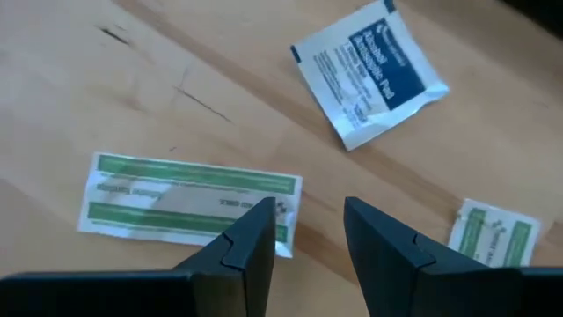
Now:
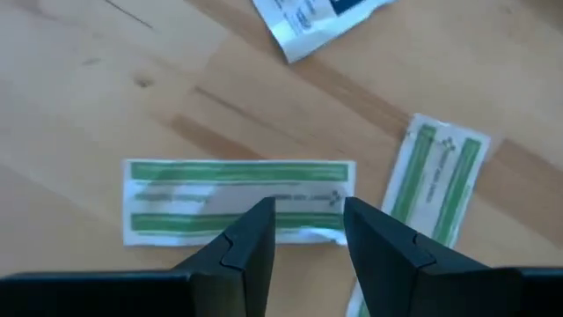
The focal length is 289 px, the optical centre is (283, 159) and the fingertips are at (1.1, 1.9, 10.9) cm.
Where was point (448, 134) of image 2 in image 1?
[497, 217]
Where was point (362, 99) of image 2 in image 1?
[415, 184]
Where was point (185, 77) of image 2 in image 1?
[253, 160]
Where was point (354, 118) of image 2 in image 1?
[408, 201]
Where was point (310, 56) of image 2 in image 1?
[366, 145]
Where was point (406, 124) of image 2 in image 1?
[457, 208]
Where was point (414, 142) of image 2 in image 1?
[465, 224]
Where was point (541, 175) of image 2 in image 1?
out of view
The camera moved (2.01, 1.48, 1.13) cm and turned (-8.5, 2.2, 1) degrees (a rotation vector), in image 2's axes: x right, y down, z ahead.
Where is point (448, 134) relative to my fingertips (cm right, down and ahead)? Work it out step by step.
Match in image 1: (497, 217)
Lens distortion: small
Corrected for the turn = (497, 217) rotated by (8.5, -2.2, -1) degrees = (477, 169)
Disparity in y = 169 - 134 = 35 px
Pixels from centre = 169 - 159 = 10 px
Depth = (focal length · move down - pixels from centre · move ahead) / disparity = (289 · 1.48 - 10 · 1.13) / 35 = (427.72 - 11.3) / 35 = 416.42 / 35 = 11.9 cm
Right of the camera = (x - centre x) · depth / focal length = (448 - 283) · 11.9 / 289 = 6.8 cm
Down from the camera = (y - centre y) · depth / focal length = (134 - 159) · 11.9 / 289 = -1.0 cm
From the fingertips = (right, down, depth) - fingertips = (6.8, -1.0, 11.9) - (1.1, 1.9, 10.9) = (5.7, -2.9, 1.0) cm
Between the fingers? no
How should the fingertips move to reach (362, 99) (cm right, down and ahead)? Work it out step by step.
Match in image 1: (415, 184)
Lens distortion: small
Corrected for the turn = (415, 184) rotated by (8.5, -2.2, -1) degrees = (402, 139)
Disparity in x = 402 - 362 = 40 px
Pixels from centre = 402 - 283 = 119 px
Depth = (focal length · move right - pixels from centre · move ahead) / disparity = (289 · 2.01 - 119 · 1.13) / 40 = (580.89 - 134.47) / 40 = 446.42 / 40 = 11.2 cm
Right of the camera = (x - centre x) · depth / focal length = (362 - 283) · 11.2 / 289 = 3.1 cm
Down from the camera = (y - centre y) · depth / focal length = (99 - 159) · 11.2 / 289 = -2.3 cm
From the fingertips = (right, down, depth) - fingertips = (3.1, -2.3, 11.2) - (1.1, 1.9, 10.9) = (2.0, -4.2, 0.3) cm
Between the fingers? no
